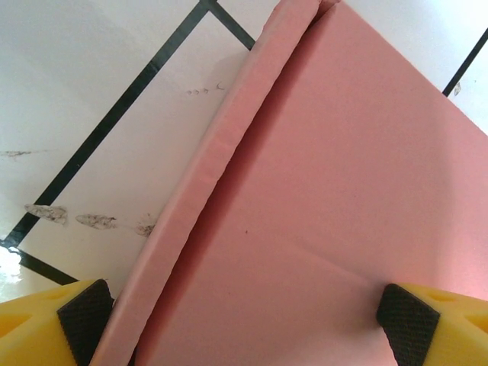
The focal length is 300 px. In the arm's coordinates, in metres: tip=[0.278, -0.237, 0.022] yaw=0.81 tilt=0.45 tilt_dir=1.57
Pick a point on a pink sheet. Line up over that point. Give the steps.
Pink sheet: pixel (351, 190)
Spot straight below the gripper: (247, 294)
Error right in the image ~ 0.023 m
Error up in the image ~ 0.035 m
Image right, in the arm's axes = (cos(yaw), sin(yaw)) = (cos(0.81), sin(0.81)) = (0.689, 0.724)
Image up, in the arm's axes = (-sin(yaw), cos(yaw)) = (-0.724, 0.689)
Move = error right * image right + error up * image up = 0.023 * (0.689, 0.724) + 0.035 * (-0.724, 0.689) = (-0.009, 0.041) m
Target = tip + move = (0.278, -0.237) + (-0.009, 0.041) = (0.269, -0.196) m
Distance to move = sqrt((-0.009)**2 + 0.041**2) = 0.042 m
Already lined up (within 0.02 m)? 0.042 >= 0.02, so no
